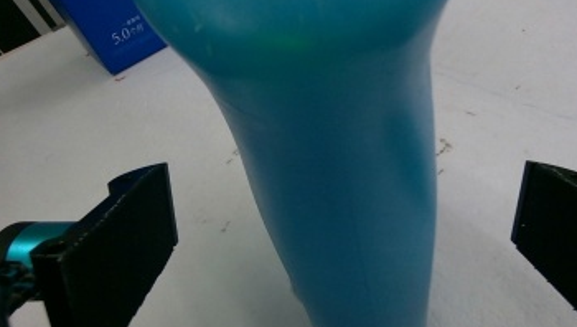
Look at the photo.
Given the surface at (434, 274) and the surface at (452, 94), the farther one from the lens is the surface at (452, 94).
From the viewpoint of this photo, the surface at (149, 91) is 0.326 m away.
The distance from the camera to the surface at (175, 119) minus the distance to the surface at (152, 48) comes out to -0.086 m.
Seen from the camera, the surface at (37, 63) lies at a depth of 0.435 m.
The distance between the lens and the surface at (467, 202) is 0.179 m.
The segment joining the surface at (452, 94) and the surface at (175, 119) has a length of 0.206 m.
